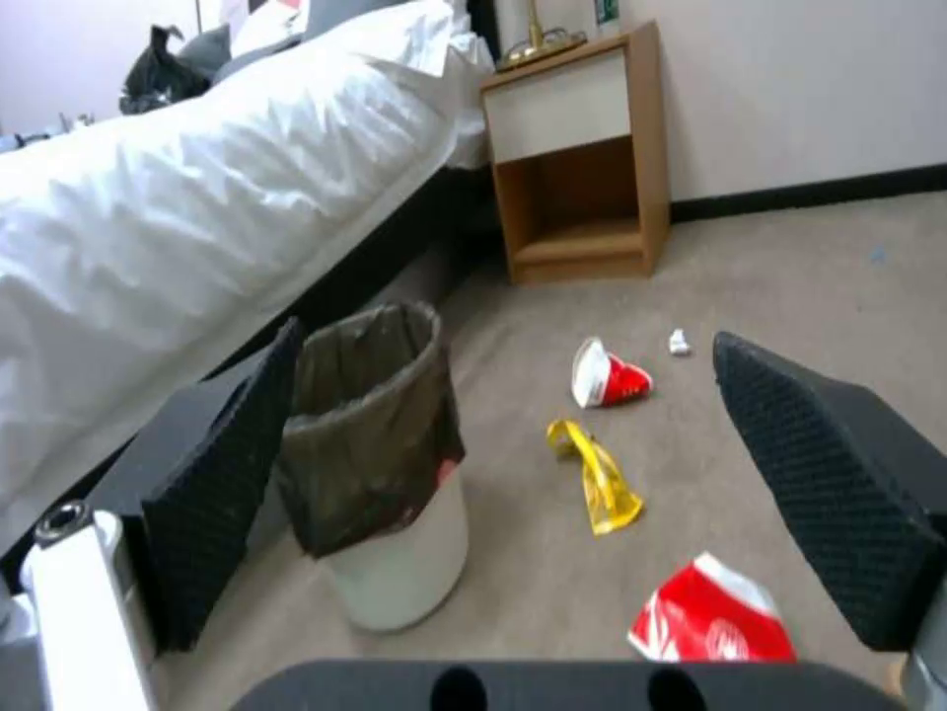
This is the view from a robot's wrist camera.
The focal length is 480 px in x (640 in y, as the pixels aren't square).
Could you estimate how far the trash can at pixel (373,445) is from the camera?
0.516 m
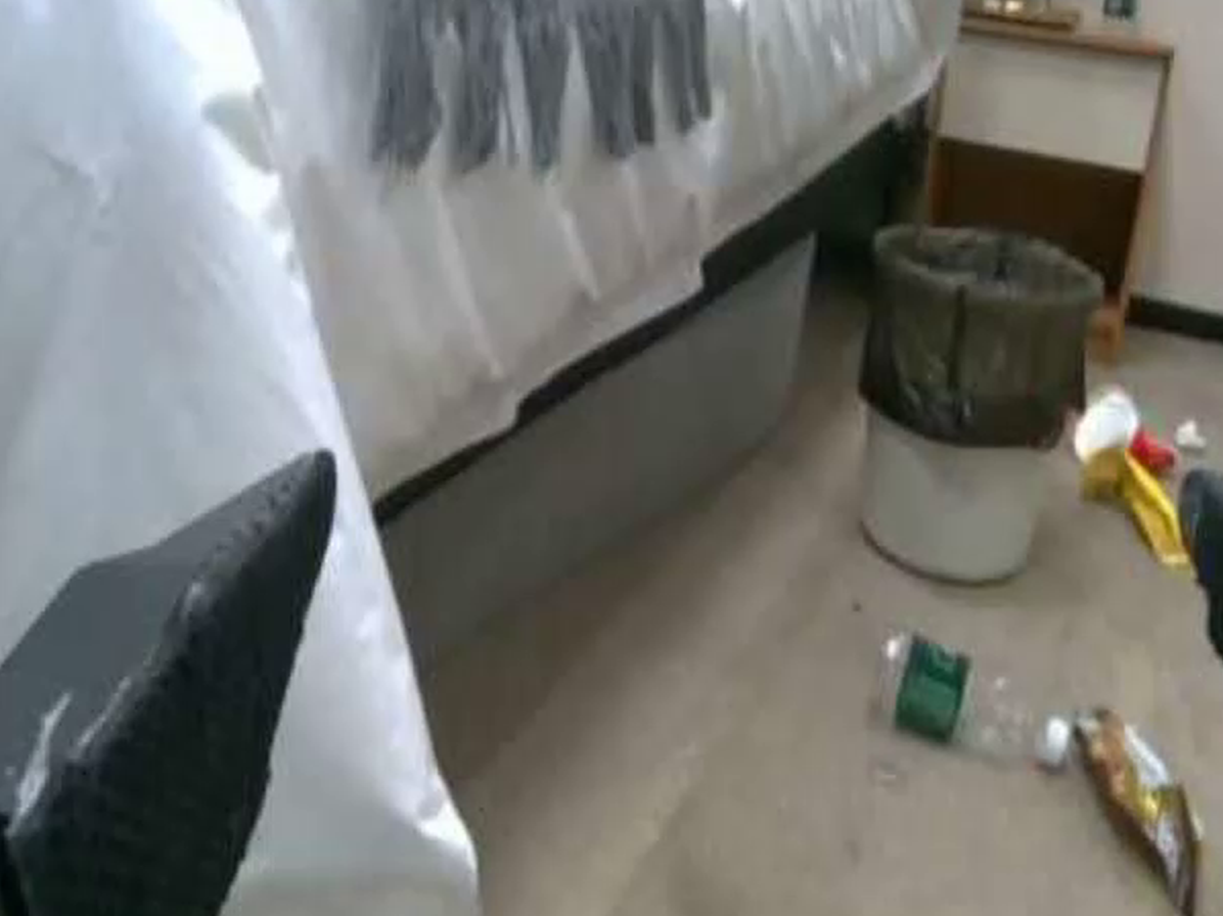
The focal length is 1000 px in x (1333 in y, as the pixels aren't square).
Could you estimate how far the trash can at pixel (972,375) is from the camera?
1.017 m
